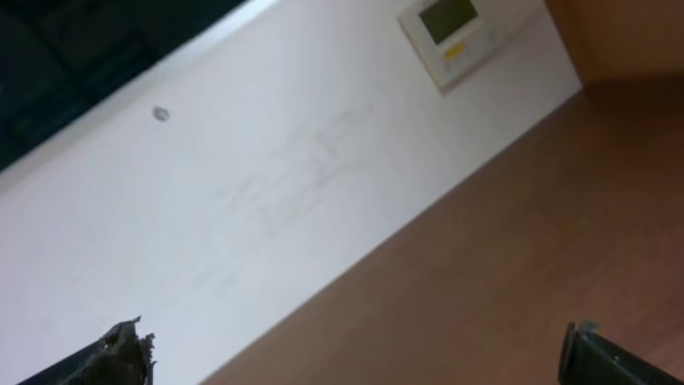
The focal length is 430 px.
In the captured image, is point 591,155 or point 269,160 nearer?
point 591,155

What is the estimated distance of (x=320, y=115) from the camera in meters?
0.611

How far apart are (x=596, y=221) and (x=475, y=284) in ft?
0.435

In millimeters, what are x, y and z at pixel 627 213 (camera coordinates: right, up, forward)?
(268, -20, 395)

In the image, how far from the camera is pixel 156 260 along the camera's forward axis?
1.946 ft

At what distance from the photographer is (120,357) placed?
0.280 ft

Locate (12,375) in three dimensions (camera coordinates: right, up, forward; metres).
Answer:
(-0.432, -0.239, 0.576)

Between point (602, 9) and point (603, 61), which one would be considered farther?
point (603, 61)

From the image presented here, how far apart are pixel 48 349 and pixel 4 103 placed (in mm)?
347

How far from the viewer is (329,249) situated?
0.644 meters

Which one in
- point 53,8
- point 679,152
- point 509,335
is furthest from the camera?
point 53,8

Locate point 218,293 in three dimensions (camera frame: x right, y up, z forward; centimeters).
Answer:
(-17.5, -14.4, 61.9)

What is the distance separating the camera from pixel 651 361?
271mm

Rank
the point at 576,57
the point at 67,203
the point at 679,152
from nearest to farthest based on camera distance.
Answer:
1. the point at 679,152
2. the point at 67,203
3. the point at 576,57

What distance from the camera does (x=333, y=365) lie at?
476 millimetres

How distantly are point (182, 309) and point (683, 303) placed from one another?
56.7 centimetres

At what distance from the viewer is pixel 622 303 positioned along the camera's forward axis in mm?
320

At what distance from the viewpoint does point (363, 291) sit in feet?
1.873

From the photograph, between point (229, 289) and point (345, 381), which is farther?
point (229, 289)

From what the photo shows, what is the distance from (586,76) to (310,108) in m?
0.452

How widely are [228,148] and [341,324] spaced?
0.276 m

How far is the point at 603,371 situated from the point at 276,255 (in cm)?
57.1

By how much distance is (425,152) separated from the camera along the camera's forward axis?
65.3cm
